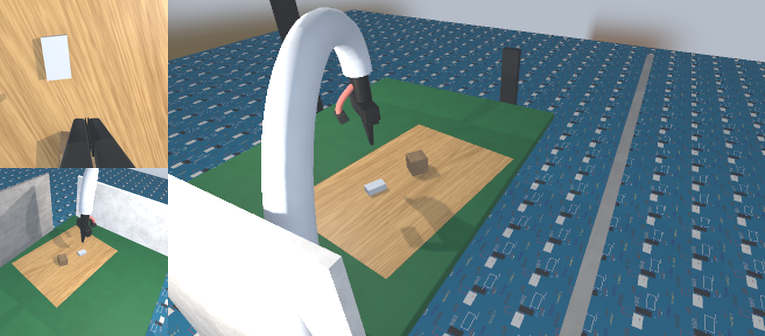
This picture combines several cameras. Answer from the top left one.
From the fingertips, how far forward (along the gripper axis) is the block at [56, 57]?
Along the gripper's pointing direction, the block at [56, 57] lies ahead of the fingertips by 10.9 centimetres.
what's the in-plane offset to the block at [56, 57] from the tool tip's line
Depth aside, aligning with the block at [56, 57] needs a move of 2.5 centimetres left and 1.9 centimetres up.
